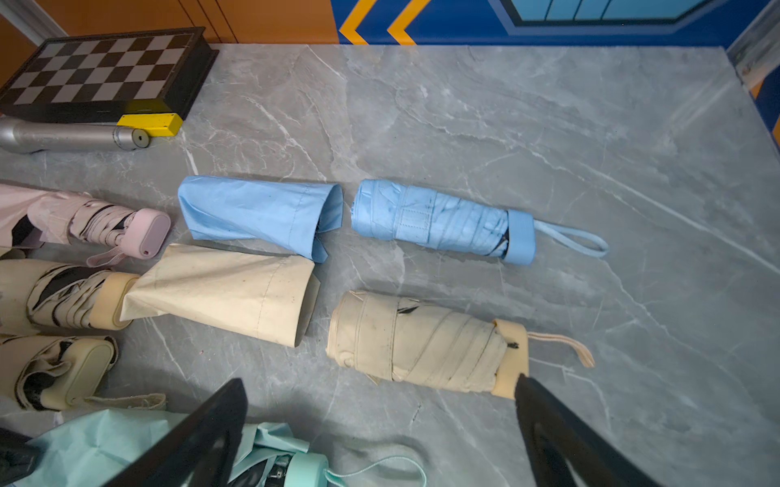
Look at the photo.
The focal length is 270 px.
Input: Taking the bare blue umbrella at x=439, y=224 as the fixed target, in which direction, right or left, must the cream sleeve at x=224, y=290 travel within the frame?
Output: right
Input: Determine which of the blue sleeve at x=258, y=210 and the cream umbrella at x=422, y=345 is farther from the gripper's fingertips and name it.
Output: blue sleeve
Input: Would a 0.2 meters advance of the gripper leave its fingertips short of the spot where they're even with the cream sleeve at x=224, y=290? Write 1 for yes and 0 for no.
Output: 0
Input: Which way does the cream sleeve at x=224, y=290 have to go in the picture to reach the blue sleeve at x=258, y=210? Up or down?
Output: up
Input: is the bare blue umbrella at x=439, y=224 down or up from the cream umbrella at x=422, y=345 in the photo? one word answer
Output: up
